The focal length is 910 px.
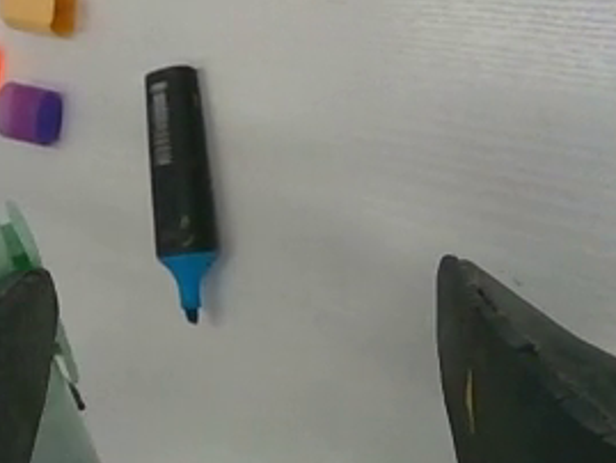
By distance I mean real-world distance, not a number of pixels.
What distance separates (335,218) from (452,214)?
4.6 cm

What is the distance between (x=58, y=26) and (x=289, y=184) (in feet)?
0.468

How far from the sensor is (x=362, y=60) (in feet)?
0.981

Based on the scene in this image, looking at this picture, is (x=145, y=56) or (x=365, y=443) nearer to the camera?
(x=365, y=443)

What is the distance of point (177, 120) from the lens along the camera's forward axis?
342 mm

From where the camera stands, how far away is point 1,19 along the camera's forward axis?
40.3cm

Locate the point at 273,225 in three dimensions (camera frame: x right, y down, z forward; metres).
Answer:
(-0.013, -0.002, 0.330)

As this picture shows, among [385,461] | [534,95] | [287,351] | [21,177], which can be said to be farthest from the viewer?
[21,177]

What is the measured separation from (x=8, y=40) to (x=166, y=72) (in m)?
0.127

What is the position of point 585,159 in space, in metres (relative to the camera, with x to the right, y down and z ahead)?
(0.077, -0.020, 0.254)

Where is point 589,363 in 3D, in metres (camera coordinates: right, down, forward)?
(0.030, 0.014, 0.100)

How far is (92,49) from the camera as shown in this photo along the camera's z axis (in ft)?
1.272

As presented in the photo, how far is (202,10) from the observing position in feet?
1.127

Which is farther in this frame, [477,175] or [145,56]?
[145,56]

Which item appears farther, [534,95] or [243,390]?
[243,390]

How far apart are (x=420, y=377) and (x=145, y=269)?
135 mm

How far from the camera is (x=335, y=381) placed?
12.51 inches

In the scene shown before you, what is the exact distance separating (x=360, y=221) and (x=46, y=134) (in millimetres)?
171

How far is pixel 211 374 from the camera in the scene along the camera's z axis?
0.357 m

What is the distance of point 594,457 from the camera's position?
0.080 metres

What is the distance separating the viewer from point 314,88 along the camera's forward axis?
31.3 cm

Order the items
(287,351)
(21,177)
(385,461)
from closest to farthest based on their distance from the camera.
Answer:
(385,461) < (287,351) < (21,177)
